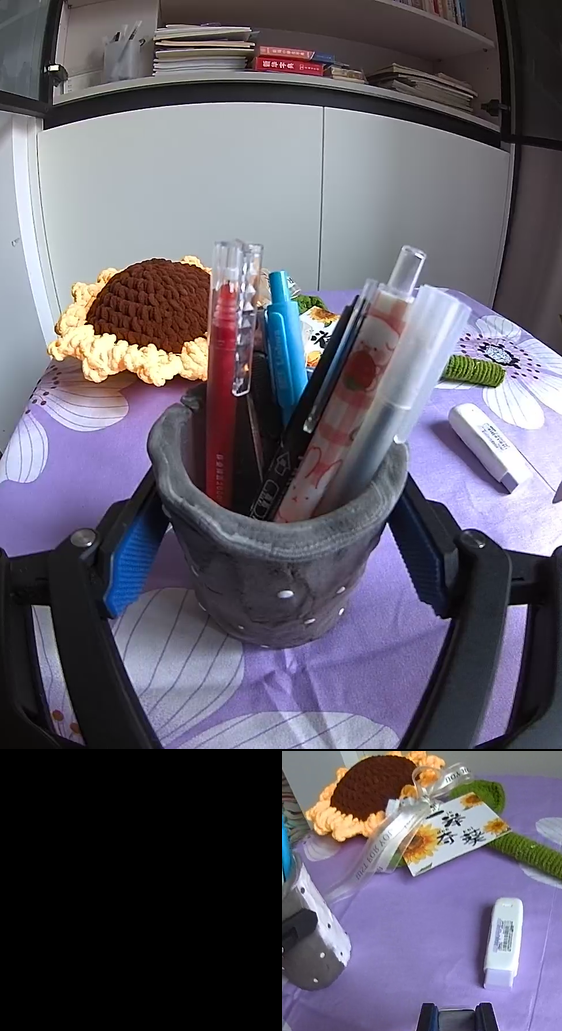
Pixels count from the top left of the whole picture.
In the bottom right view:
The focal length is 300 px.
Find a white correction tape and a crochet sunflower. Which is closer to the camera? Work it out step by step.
White correction tape: at (503, 937), depth ≈ 22.1 cm
Crochet sunflower: at (380, 792), depth ≈ 33.8 cm
Comparison: 22.1 < 33.8
Closer to the camera: white correction tape
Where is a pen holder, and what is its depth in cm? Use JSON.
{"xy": [303, 932], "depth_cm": 18.7}
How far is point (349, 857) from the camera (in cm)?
35.7
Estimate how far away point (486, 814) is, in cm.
30.1
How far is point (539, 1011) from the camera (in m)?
0.198
